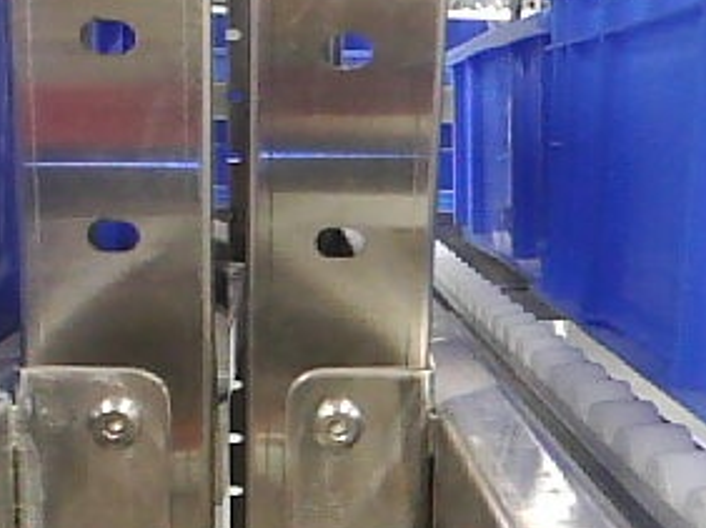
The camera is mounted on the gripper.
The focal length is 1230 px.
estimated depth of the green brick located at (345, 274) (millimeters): No green brick visible.
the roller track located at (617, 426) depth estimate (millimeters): 477
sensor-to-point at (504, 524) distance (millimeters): 247
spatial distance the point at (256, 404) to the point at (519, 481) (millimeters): 63
